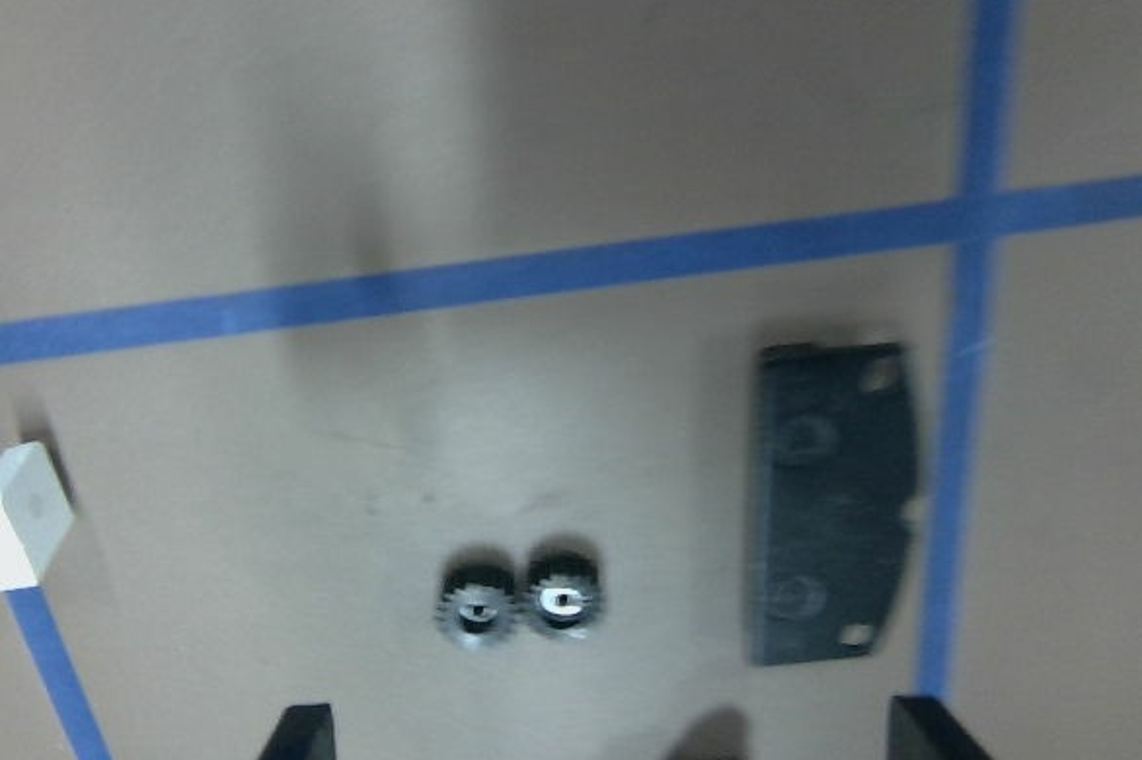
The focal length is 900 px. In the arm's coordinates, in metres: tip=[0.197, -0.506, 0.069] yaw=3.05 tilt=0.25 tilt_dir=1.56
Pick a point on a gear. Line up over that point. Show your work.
Gear: at (476, 614)
Going straight down, the gripper lands at: (577, 511)
Error right in the image ≈ -0.027 m
Error up in the image ≈ -0.029 m
Image right, in the arm's axes = (cos(yaw), sin(yaw)) = (cos(3.05), sin(3.05)) = (-0.996, 0.091)
Image up, in the arm's axes = (-sin(yaw), cos(yaw)) = (-0.091, -0.996)
Move = error right × image right + error up × image up = -0.027 × (-0.996, 0.091) + (-0.029) × (-0.091, -0.996) = (0.030, 0.026) m
Target = tip + move = (0.197, -0.506) + (0.030, 0.026) = (0.227, -0.480) m
Length of the move = √(0.030² + 0.026²) = 0.040 m
Already lined up (within 0.02 m)? 0.040 ≥ 0.02, so no
